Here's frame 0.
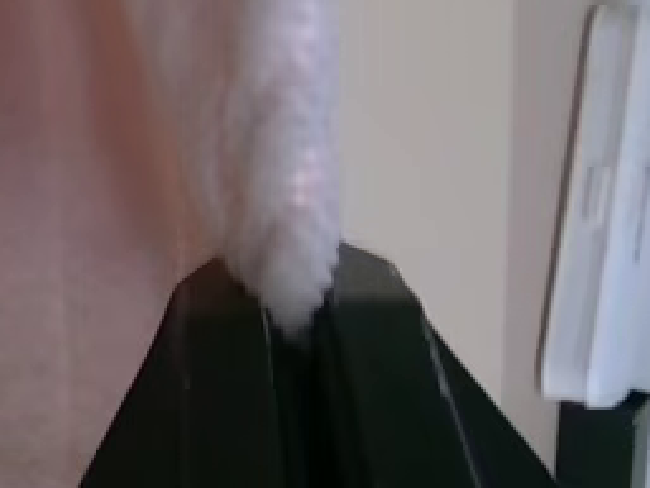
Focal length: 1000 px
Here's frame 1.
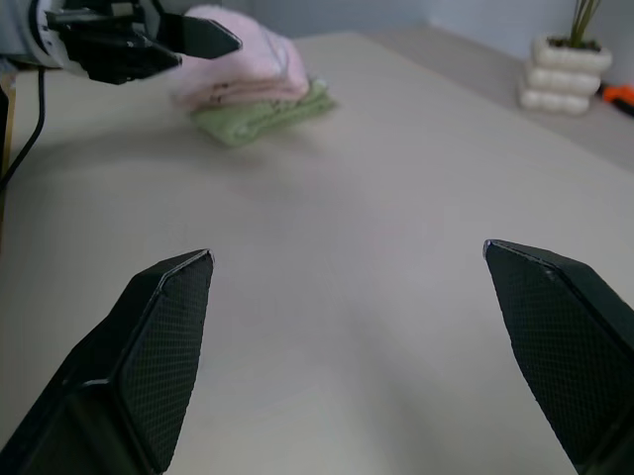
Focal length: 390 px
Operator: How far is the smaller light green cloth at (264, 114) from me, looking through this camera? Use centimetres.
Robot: 44.3 cm
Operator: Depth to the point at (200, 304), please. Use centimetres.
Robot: 8.8 cm
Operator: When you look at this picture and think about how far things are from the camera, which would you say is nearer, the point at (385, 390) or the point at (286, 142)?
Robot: the point at (385, 390)
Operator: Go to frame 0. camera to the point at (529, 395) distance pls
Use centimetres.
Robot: 52.2 cm
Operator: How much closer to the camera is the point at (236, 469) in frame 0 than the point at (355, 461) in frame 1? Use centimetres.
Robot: 13.6 cm
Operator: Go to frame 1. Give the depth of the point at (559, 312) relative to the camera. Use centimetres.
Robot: 7.1 cm
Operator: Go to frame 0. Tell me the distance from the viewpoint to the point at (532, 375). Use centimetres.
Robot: 52.1 cm
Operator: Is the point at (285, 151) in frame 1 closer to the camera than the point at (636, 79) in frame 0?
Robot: yes
